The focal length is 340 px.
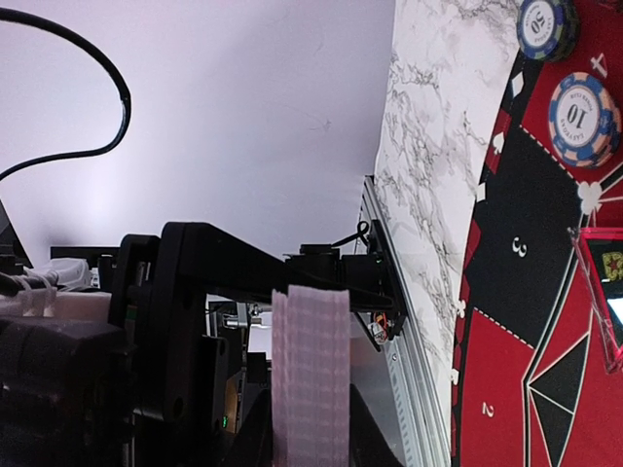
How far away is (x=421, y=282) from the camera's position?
34.3cm

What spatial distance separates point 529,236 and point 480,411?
0.132m

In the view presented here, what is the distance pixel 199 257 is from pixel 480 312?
8.05 inches

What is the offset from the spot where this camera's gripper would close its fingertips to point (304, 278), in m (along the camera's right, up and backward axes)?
(-0.001, 0.035, -0.025)

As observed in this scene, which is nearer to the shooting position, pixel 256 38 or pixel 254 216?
pixel 256 38

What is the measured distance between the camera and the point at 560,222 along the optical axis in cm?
13.8

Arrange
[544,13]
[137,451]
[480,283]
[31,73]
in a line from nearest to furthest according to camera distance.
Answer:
[137,451] → [544,13] → [480,283] → [31,73]

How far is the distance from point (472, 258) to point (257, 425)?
217mm

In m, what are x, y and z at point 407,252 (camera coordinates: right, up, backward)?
(0.127, -0.026, -0.398)

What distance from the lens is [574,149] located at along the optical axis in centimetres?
11.2

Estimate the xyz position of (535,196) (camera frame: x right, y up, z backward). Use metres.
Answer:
(0.132, 0.020, -0.159)

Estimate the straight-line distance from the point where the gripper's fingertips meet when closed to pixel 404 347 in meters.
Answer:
0.335

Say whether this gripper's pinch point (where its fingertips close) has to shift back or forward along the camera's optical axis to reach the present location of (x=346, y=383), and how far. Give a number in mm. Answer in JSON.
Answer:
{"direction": "back", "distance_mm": 27}

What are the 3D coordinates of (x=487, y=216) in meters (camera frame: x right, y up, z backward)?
(0.130, 0.010, -0.214)

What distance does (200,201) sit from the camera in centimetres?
68.4

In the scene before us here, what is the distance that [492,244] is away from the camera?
207 millimetres

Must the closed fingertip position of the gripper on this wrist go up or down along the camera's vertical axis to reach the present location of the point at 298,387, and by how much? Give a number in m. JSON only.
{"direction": "up", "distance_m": 0.019}

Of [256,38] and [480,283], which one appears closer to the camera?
[480,283]

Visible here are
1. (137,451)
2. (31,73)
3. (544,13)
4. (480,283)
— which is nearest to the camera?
(137,451)

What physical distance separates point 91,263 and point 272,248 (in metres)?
0.462

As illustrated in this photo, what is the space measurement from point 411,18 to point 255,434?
429 mm

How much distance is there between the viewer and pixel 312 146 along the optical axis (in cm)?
60.0

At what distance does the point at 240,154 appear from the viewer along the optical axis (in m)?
0.610

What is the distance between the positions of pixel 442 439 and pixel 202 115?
587mm

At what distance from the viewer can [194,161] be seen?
0.617 metres

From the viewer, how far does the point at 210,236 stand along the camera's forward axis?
109 millimetres

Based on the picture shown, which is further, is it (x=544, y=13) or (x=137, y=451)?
(x=544, y=13)
